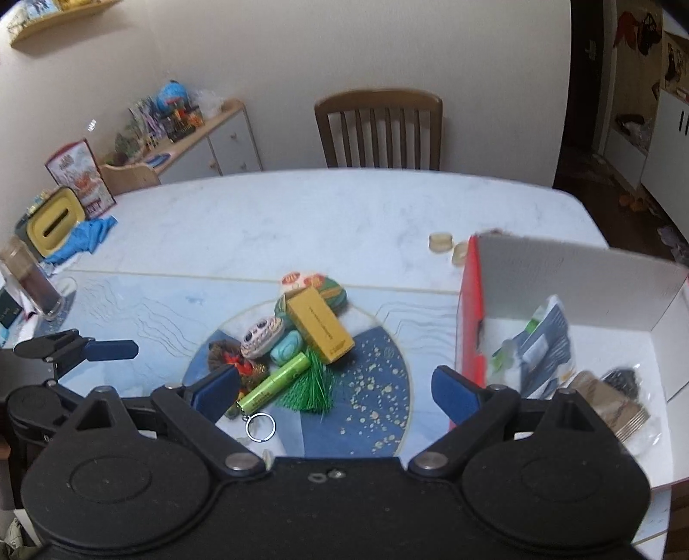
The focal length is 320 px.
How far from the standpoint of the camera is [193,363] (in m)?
0.344

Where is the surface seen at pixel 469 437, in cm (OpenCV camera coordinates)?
(3.0, 3.3, 6.4)

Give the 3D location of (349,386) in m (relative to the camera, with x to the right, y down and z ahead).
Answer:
(0.010, 0.089, 0.302)

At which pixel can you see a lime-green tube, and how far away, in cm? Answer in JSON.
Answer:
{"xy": [275, 381], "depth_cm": 29.8}

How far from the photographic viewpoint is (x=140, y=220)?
62.4cm

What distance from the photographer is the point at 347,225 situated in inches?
18.70

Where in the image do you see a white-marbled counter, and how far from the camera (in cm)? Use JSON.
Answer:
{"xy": [301, 215], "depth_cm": 51.1}

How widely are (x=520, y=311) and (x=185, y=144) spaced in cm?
103.1

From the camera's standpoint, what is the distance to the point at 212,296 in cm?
41.5

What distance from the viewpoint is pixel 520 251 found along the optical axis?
0.256 m

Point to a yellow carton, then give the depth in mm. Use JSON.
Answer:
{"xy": [321, 329], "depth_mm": 300}

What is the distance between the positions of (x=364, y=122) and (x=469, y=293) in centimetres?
105.6

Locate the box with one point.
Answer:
(469, 310)

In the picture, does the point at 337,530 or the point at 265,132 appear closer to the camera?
the point at 337,530

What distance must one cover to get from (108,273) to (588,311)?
76.3 cm

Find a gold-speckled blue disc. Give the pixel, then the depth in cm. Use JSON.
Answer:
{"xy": [379, 379], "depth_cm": 30.3}

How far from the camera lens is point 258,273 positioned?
0.431 meters

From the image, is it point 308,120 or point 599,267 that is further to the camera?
point 308,120

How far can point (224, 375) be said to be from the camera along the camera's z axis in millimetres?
114

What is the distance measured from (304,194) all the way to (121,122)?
2.850 ft

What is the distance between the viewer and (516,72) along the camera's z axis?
32.10 inches

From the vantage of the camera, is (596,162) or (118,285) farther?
(596,162)
